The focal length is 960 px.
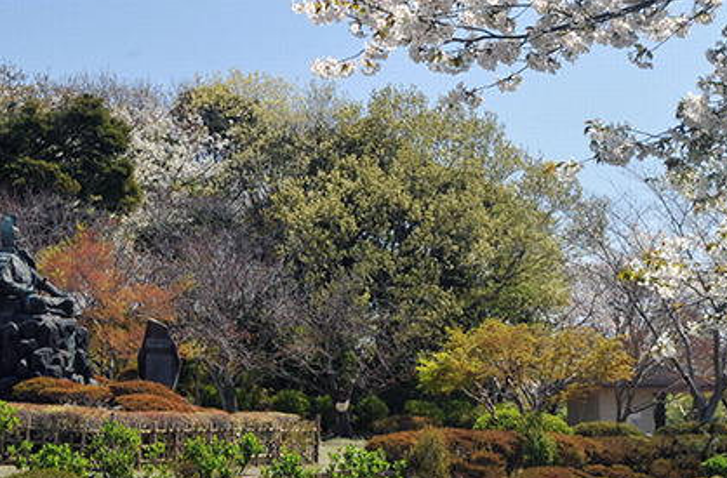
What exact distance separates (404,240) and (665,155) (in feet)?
84.5

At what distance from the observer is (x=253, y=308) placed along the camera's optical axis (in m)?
30.1

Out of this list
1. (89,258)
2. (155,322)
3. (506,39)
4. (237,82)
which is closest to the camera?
(506,39)

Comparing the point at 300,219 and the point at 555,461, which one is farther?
the point at 300,219

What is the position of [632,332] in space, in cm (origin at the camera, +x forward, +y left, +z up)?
(3528, -987, -344)

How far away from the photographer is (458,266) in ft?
105

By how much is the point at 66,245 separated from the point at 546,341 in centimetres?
1465

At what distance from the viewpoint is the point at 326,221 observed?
3228 centimetres

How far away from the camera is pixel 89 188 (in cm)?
3239

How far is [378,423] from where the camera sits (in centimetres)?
2560

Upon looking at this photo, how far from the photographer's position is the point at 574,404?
142 ft

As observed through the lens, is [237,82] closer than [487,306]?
No

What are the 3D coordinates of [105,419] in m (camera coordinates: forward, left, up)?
(14.14, 3.73, -2.60)

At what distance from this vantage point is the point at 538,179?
34.6m

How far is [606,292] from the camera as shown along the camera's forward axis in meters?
37.5

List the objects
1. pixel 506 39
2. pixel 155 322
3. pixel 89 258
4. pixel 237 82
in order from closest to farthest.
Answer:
pixel 506 39
pixel 155 322
pixel 89 258
pixel 237 82

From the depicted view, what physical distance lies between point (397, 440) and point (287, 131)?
18769mm

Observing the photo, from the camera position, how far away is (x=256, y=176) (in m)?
34.9

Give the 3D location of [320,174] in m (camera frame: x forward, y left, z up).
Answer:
(33.15, 1.47, 2.23)

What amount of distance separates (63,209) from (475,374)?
48.5 ft

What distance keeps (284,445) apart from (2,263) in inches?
259

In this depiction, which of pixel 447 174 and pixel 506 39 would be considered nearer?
pixel 506 39

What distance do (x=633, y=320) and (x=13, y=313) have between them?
25049 millimetres
